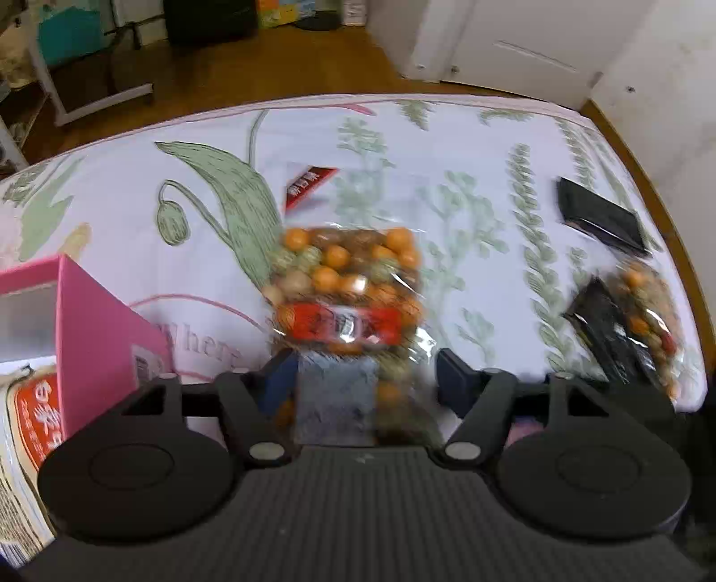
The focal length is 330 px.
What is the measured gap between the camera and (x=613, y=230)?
25.4 centimetres

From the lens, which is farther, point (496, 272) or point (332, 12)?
point (332, 12)

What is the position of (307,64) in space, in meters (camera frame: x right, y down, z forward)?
(-0.192, -0.751, 1.003)

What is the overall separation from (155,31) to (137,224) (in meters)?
1.43

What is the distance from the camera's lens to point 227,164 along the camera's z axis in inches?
9.26

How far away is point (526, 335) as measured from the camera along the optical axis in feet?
0.70

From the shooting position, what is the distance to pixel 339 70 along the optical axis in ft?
3.33

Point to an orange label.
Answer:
(38, 421)

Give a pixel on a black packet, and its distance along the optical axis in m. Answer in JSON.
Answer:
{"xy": [600, 217], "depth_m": 0.258}

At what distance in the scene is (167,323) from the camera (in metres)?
0.18

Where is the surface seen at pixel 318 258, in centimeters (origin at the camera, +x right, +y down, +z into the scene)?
(-2.4, -1.1, 18.8)

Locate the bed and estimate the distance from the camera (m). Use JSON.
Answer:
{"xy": [448, 148], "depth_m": 0.282}

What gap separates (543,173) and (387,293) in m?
0.23

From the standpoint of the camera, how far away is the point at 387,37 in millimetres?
1071

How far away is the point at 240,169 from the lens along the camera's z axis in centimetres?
23.5

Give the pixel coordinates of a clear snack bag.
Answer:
[347, 291]

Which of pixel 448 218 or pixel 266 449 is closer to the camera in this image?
pixel 266 449

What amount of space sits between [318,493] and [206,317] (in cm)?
16.2

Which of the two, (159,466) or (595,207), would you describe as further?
(595,207)

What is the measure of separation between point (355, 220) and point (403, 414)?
13.3 cm

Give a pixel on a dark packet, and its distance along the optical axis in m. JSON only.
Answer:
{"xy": [604, 331], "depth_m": 0.216}

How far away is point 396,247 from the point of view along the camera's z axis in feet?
0.63
